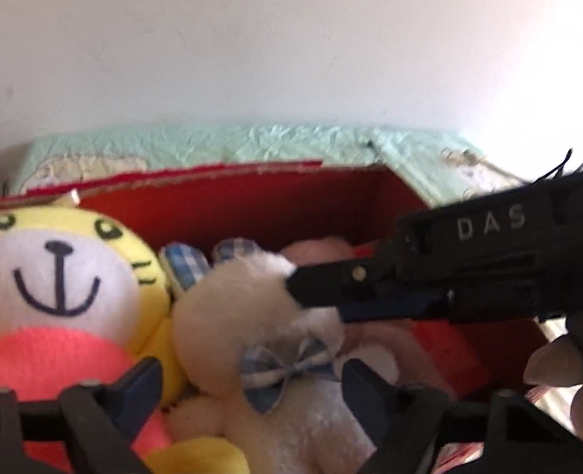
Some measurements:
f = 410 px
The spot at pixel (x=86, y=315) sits 0.146 meters from the camera.
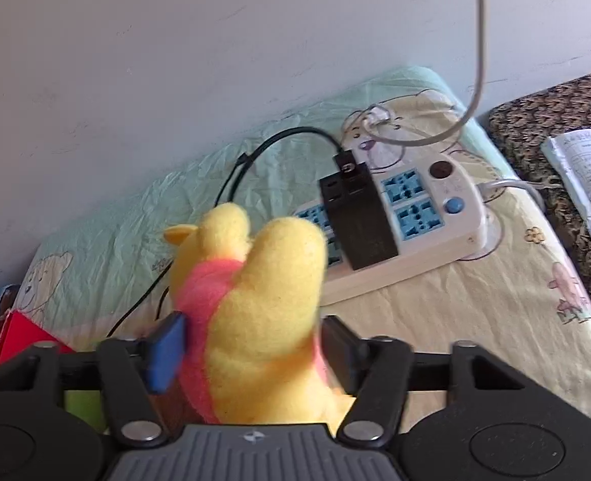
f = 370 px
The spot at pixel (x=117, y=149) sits 0.567 meters from the camera.
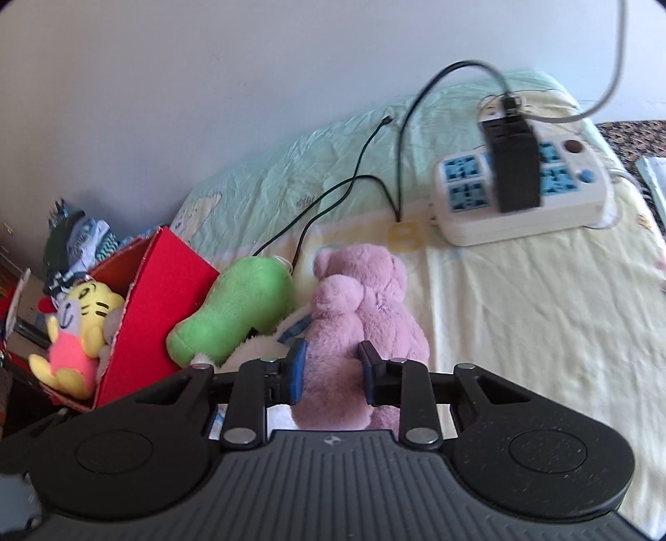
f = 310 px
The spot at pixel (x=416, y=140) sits 0.375 meters from the camera.
